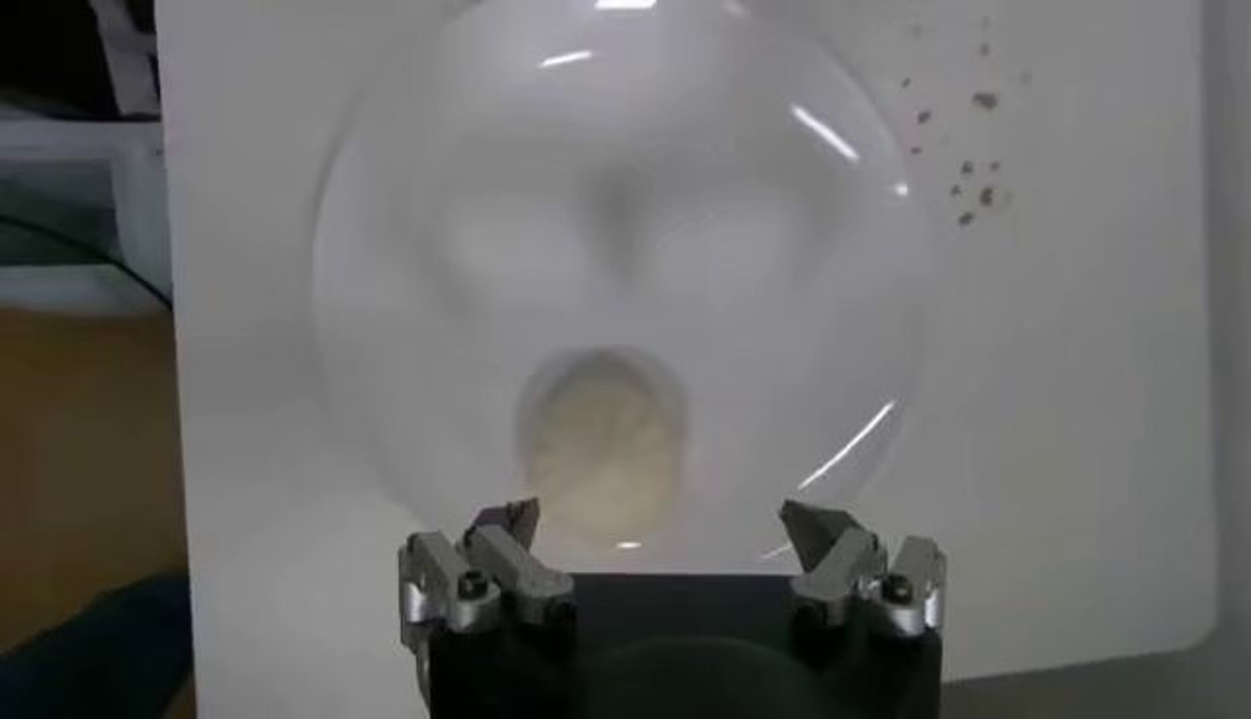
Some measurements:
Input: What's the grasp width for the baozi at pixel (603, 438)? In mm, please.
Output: About 86 mm.
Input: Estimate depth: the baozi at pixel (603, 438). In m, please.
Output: About 0.337 m.
